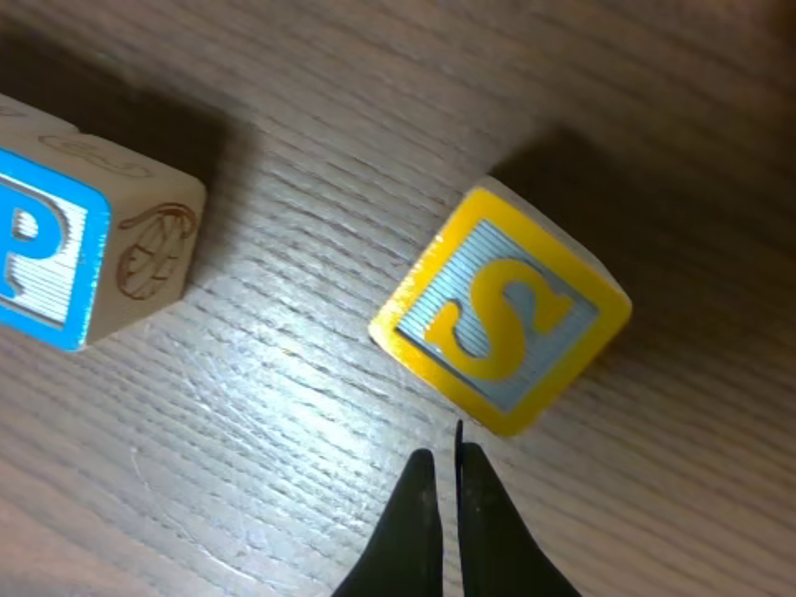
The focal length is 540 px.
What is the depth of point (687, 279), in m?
0.105
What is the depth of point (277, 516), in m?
0.133
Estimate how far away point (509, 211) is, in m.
0.079
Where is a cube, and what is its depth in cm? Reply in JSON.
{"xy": [508, 307], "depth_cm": 8.2}
